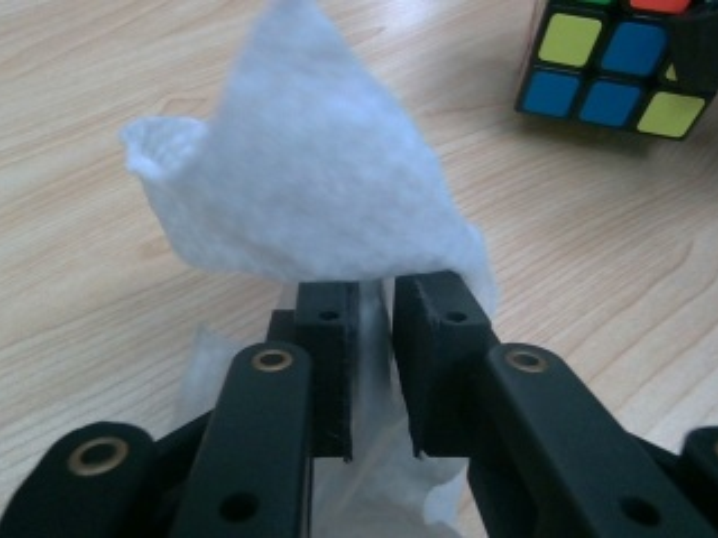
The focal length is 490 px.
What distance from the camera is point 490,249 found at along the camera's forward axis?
0.158 metres

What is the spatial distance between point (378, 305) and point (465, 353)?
0.079 feet

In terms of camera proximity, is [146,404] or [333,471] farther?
[146,404]

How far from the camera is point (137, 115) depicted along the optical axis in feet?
0.592

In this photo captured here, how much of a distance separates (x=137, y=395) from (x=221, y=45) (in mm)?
157

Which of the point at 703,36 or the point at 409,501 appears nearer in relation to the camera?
the point at 409,501

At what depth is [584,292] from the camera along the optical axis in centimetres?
15.2

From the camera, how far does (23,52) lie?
0.198 meters

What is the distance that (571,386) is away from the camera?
63 mm

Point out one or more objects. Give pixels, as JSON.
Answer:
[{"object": "crumpled white wipe", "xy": [321, 191]}]

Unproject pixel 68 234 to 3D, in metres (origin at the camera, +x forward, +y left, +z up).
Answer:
(0.148, 0.092, 0.011)

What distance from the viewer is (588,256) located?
160 mm

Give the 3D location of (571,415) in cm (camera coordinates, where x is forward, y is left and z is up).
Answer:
(5.7, -2.4, -1.7)

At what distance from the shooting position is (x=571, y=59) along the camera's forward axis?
0.157 metres

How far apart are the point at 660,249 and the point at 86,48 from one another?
236 mm

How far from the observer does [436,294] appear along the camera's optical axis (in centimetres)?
8.2

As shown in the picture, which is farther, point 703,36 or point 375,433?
point 703,36

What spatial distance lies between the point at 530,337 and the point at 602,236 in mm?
49
